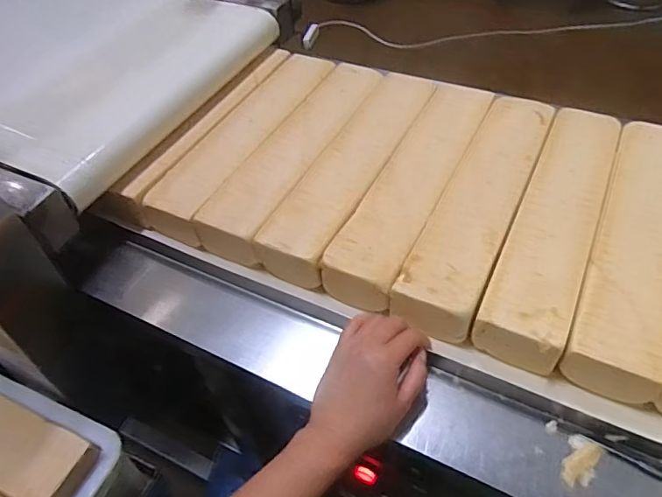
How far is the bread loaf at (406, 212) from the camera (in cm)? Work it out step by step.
Endpoints: (453, 86), (344, 303)
Actual size ~ 28.9 cm
Apparent size = sqrt((453 - 344)**2 + (303 - 86)**2) = 243 px
Focal length ~ 520 px
Depth = focal length * actual size / apparent size = 520 * 28.9 / 243 = 61.8 cm
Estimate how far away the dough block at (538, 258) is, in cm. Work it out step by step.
Endpoints: (602, 114), (509, 363)
Actual size ~ 28.9 cm
Apparent size = sqrt((602 - 509)**2 + (363 - 114)**2) = 266 px
Depth = focal length * actual size / apparent size = 520 * 28.9 / 266 = 56.5 cm
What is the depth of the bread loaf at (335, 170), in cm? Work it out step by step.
Endpoints: (398, 74), (280, 278)
Actual size ~ 29.1 cm
Apparent size = sqrt((398 - 280)**2 + (278 - 74)**2) = 236 px
Depth = focal length * actual size / apparent size = 520 * 29.1 / 236 = 64.1 cm
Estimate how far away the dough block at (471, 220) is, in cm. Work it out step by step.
Endpoints: (517, 98), (425, 331)
Actual size ~ 28.4 cm
Apparent size = sqrt((517 - 425)**2 + (331 - 98)**2) = 251 px
Depth = focal length * actual size / apparent size = 520 * 28.4 / 251 = 58.8 cm
